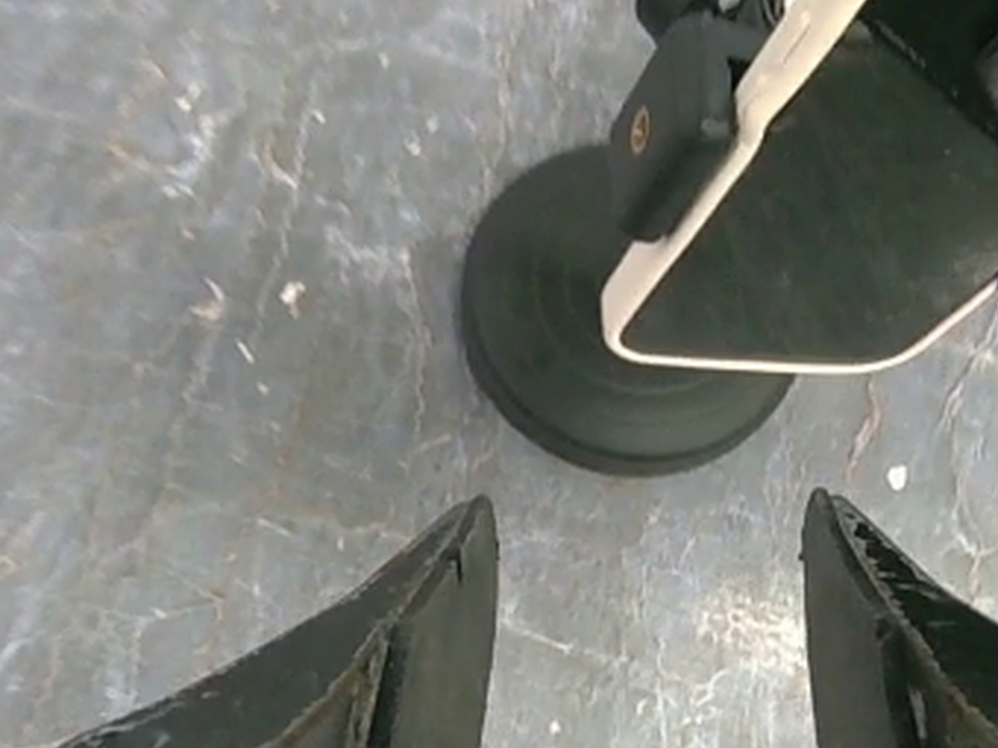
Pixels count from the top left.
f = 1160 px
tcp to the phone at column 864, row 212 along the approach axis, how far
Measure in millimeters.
70
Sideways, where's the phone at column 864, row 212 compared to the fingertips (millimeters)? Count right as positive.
+37
